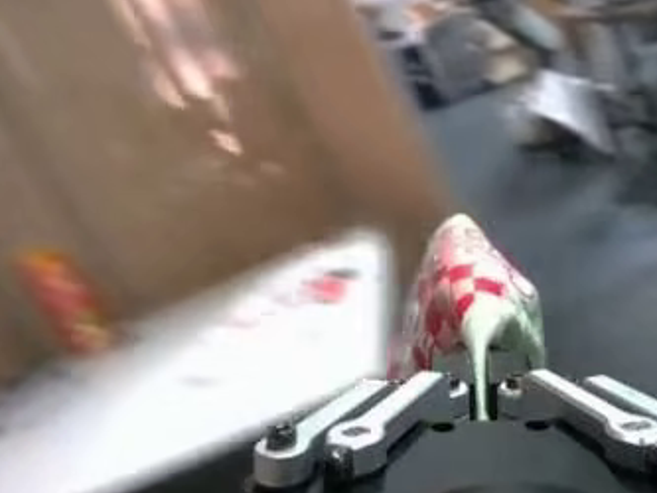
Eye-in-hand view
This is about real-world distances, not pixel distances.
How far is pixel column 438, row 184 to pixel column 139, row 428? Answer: About 54.7 cm
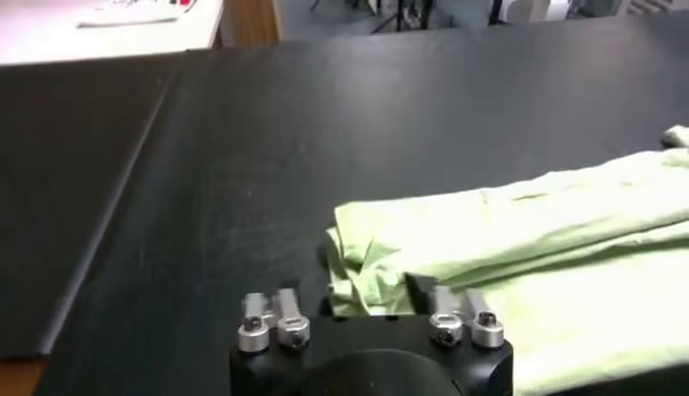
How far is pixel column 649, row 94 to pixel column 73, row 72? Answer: About 84.4 cm
